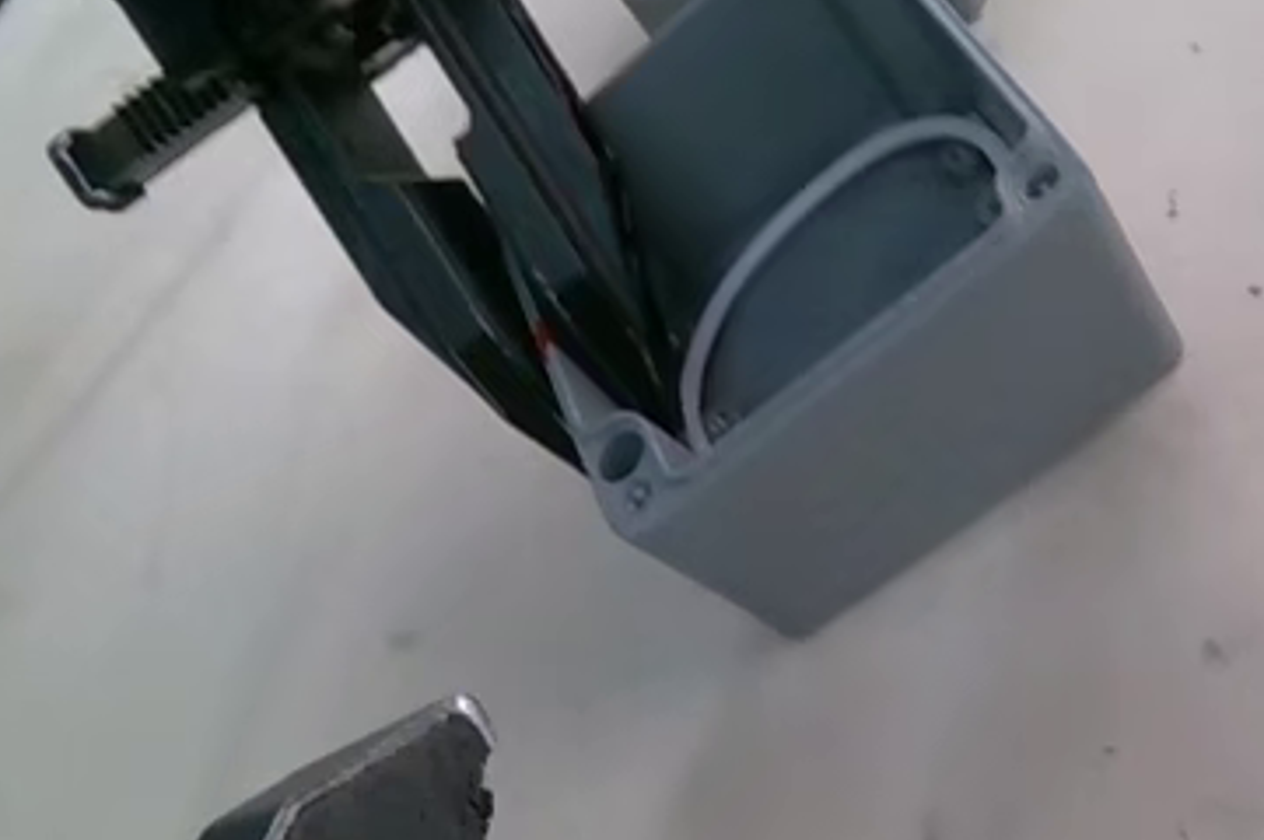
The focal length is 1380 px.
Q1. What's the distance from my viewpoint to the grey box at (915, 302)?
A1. 16.2 cm

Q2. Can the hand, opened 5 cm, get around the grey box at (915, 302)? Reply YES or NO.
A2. NO

